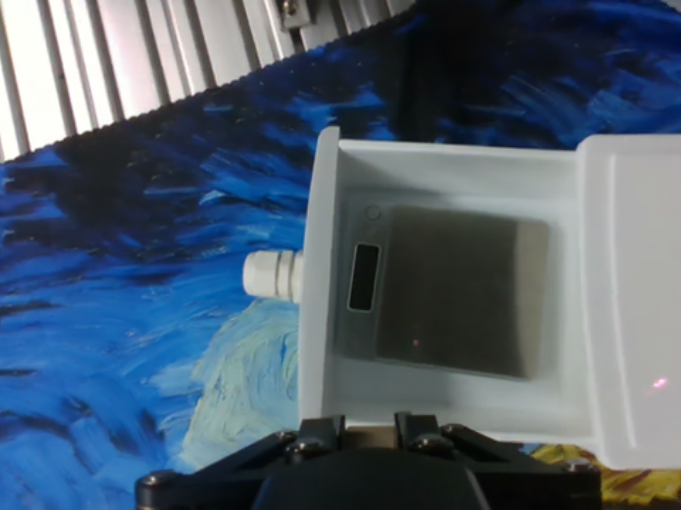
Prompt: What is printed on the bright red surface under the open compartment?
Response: The surface is mostly blue, not red; it has a swirling, painterly pattern.

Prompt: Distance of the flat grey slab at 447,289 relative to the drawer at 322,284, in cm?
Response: 10.2

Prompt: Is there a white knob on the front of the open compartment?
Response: Yes, there is.

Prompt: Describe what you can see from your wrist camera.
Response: A white drawer-like compartment with a knob on its front is open, and a flat grey device with a small dark display lies inside it. It sits over a surface with a painterly blue pattern, with some yellow near the bottom. A ridged metallic object is at the upper left, and black gripper parts show at the bottom edge.

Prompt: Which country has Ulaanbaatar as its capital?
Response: Ulaanbaatar is the capital of Mongolia.

